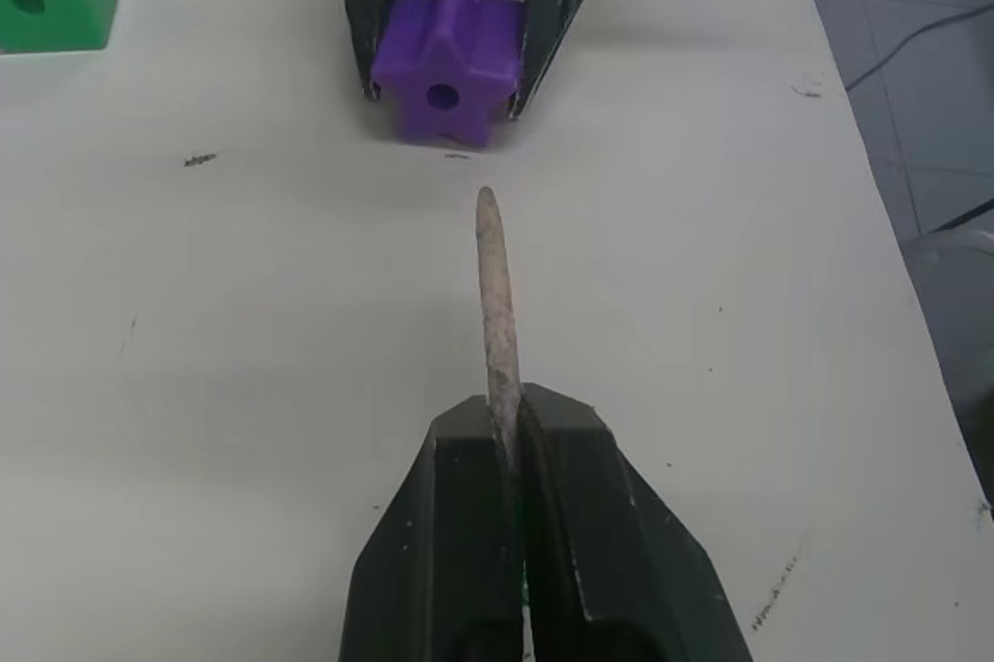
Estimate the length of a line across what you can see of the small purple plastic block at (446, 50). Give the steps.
True size ≈ 3.2 cm
Opposite edges: (386, 30), (519, 76)
Size in the image = √((519 − 386)² + (76 − 30)²) = 141 px
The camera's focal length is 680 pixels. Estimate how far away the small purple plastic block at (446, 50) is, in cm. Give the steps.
Distance = focal length × true size / size in the image = 680 × 3.2 / 141 = 15.4 cm
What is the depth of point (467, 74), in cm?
14.7
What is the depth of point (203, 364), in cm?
13.4
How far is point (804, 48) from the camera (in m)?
0.19
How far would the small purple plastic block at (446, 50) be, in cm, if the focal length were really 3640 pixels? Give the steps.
Distance = focal length × true size / size in the image = 3640 × 3.2 / 141 = 82.6 cm
